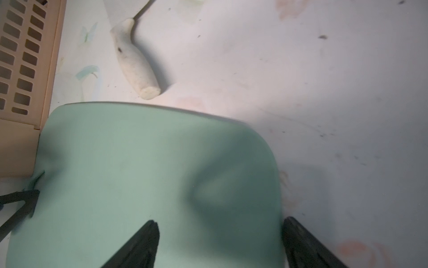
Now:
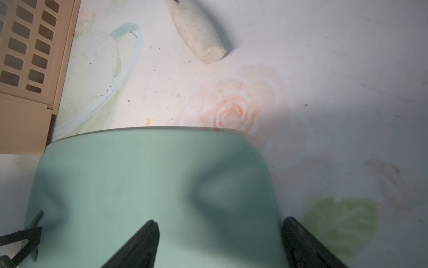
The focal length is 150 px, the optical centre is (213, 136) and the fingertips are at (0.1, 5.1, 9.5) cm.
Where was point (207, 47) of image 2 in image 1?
[143, 87]
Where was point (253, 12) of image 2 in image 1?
[183, 55]
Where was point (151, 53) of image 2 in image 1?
[109, 91]
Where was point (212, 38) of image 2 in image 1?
[147, 80]
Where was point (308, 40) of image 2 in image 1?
[222, 75]
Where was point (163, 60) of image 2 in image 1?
[118, 96]
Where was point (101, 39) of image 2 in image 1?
[68, 80]
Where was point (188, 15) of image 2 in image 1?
[128, 63]
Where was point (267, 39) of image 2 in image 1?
[194, 76]
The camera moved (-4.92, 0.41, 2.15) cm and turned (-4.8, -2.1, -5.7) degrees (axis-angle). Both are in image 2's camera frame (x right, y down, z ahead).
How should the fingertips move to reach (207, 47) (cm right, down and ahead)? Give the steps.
In image 1: (143, 87)
Lens distortion: small
Corrected for the turn = (143, 87) rotated by (4.8, 2.1, 5.7) degrees = (153, 67)
Parallax in x = 153 - 207 = -54 px
Pixels from centre = 153 - 213 = -60 px
Depth = (focal length · move right - pixels from centre · move ahead) / parallax = (150 · (-4.92) - (-60) · 2.15) / (-54) = (-738 - (-129)) / (-54) = -609 / (-54) = 11.3 cm
Right of the camera ≈ -0.4 cm
Down from the camera ≈ -6.3 cm
From the fingertips = (right, down, depth) - fingertips = (-0.4, -6.3, 11.3) - (0.1, 5.1, 9.5) = (-0.5, -11.4, 1.8) cm
Would closing now pinch that exact spot? no
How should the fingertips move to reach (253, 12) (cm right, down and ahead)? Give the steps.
In image 1: (183, 55)
Lens distortion: small
Corrected for the turn = (183, 55) rotated by (4.8, 2.1, 5.7) degrees = (196, 36)
Parallax in x = 196 - 253 = -57 px
Pixels from centre = 196 - 213 = -17 px
Depth = (focal length · move right - pixels from centre · move ahead) / parallax = (150 · (-4.92) - (-17) · 2.15) / (-57) = (-738 - (-36.55)) / (-57) = -701.45 / (-57) = 12.3 cm
Right of the camera ≈ 3.3 cm
Down from the camera ≈ -9.5 cm
From the fingertips = (right, down, depth) - fingertips = (3.3, -9.5, 12.3) - (0.1, 5.1, 9.5) = (3.2, -14.6, 2.8) cm
Would closing now pinch that exact spot? no
